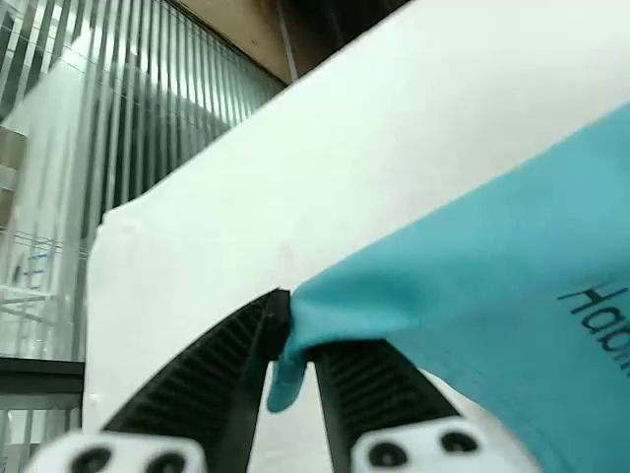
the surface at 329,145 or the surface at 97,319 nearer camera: The surface at 329,145
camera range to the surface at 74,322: 21.8 inches
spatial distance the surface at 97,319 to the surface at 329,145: 12.9 inches
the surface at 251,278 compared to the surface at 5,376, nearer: The surface at 251,278
